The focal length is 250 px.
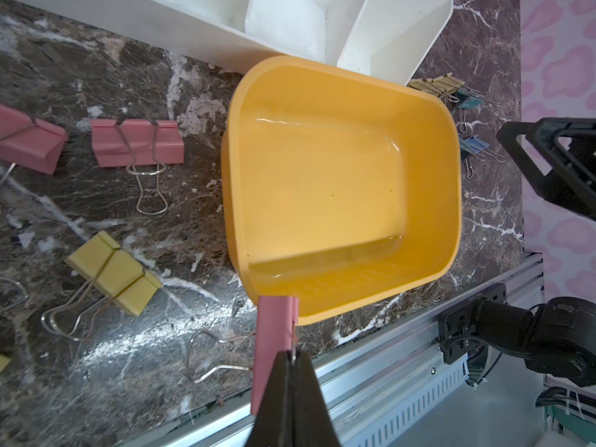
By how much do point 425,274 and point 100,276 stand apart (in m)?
0.263

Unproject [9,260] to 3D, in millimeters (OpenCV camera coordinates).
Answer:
(-166, 20, 139)

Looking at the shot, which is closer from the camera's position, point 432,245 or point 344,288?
point 344,288

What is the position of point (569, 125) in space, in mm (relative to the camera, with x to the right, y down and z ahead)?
(191, -64, 180)

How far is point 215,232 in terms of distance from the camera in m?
0.199

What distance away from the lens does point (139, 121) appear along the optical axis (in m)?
0.166

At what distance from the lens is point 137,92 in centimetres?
17.0

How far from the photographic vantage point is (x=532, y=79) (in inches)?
21.93

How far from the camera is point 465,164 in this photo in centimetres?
39.5

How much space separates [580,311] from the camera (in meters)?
0.316

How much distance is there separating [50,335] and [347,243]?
23.9 centimetres

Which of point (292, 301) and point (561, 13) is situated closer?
point (292, 301)

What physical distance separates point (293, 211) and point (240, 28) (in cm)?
13.4

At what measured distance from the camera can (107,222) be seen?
6.42 inches

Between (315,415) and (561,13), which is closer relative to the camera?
(315,415)

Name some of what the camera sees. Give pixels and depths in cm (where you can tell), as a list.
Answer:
- small pink wire-handled binder clip [273, 328]
- empty yellow-orange plastic storage box [431, 174]: 27.8 cm

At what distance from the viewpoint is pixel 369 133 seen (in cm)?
28.1

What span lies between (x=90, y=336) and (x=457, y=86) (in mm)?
472
